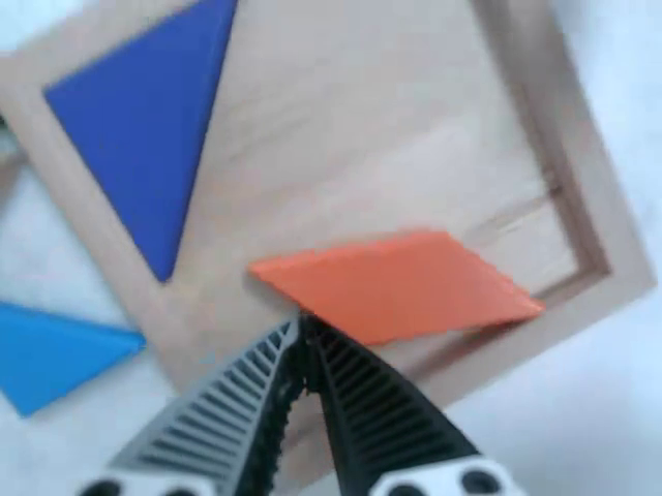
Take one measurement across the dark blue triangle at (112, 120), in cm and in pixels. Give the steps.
Actual span ≈ 3.5 cm
Opposite edges: (47, 104), (203, 142)
Span in pixels = √((203 − 47)² + (142 − 104)²) = 161 px
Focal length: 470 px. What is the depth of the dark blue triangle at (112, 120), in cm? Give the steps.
Distance = focal length × actual span ÷ span in pixels = 470 × 3.5 ÷ 161 = 10.2 cm
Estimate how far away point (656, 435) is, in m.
0.13
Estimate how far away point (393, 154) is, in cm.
11.6
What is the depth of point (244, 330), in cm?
12.1
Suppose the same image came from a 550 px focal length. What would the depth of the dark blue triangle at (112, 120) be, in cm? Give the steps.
Distance = focal length × actual span ÷ span in pixels = 550 × 3.5 ÷ 161 = 12.0 cm
